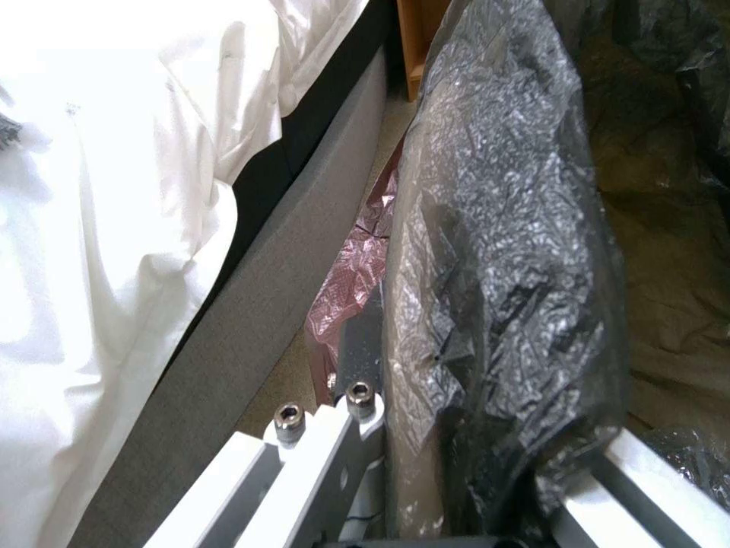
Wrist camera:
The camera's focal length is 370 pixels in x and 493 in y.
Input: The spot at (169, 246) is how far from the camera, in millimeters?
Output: About 339 mm.
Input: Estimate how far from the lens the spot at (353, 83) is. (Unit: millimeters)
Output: About 948 mm.
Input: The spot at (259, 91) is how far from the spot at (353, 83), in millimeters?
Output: About 551 mm.
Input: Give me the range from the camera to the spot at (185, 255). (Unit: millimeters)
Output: About 351 mm.
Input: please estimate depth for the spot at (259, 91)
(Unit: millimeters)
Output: About 446 mm.
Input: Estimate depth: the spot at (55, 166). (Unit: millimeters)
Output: About 294 mm.
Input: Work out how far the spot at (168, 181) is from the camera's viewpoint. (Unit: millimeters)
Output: About 342 mm.
